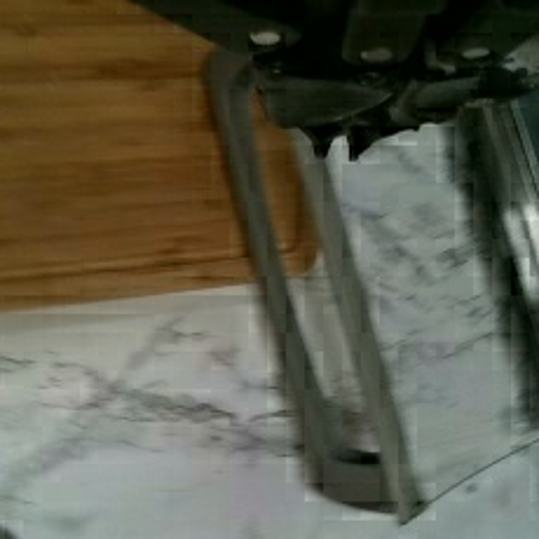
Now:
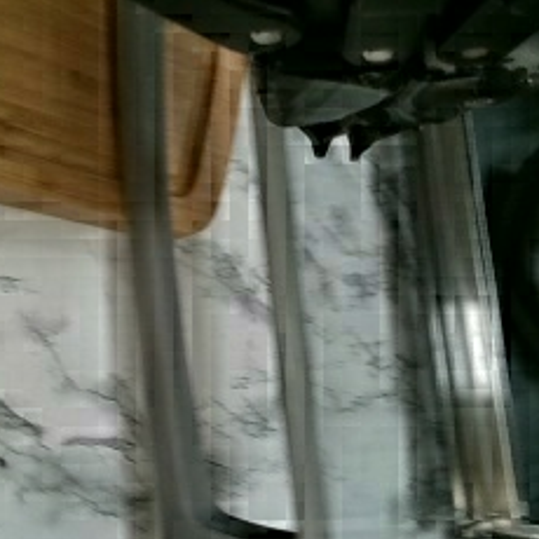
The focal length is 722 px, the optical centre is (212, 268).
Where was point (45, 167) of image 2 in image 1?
[199, 267]
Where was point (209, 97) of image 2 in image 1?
[295, 178]
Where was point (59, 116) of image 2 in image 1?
[200, 232]
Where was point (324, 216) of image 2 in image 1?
[410, 216]
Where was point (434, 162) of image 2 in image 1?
[489, 155]
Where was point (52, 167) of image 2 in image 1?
[203, 266]
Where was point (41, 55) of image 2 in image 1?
[181, 199]
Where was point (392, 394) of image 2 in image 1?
[492, 334]
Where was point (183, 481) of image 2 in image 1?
[320, 436]
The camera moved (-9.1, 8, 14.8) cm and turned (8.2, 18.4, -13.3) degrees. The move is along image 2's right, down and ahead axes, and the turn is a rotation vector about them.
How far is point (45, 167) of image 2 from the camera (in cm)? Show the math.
Same point in image 1: (199, 267)
Lens distortion: small
With the camera's turn undone = (199, 267) rotated by (-8.2, -18.4, 13.3) degrees = (-54, 343)
Shift in y = 343 - 167 = 176 px
Pixels from centre = 343 - 268 = 75 px
Depth = (focal length * move down - pixels from centre * move ahead) / shift = (722 * 8 - 75 * 14.8) / 176 = (5776 - 1110) / 176 = 4666 / 176 = 26.5 cm
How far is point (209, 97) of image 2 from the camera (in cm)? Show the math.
Same point in image 1: (295, 178)
Lens distortion: small
With the camera's turn undone = (295, 178) rotated by (-8.2, -18.4, 13.3) degrees = (69, 276)
Shift in y = 276 - 97 = 179 px
Pixels from centre = 276 - 268 = 8 px
Depth = (focal length * move down - pixels from centre * move ahead) / shift = (722 * 8 - 8 * 14.8) / 179 = (5776 - 118.4) / 179 = 5657.6 / 179 = 31.6 cm
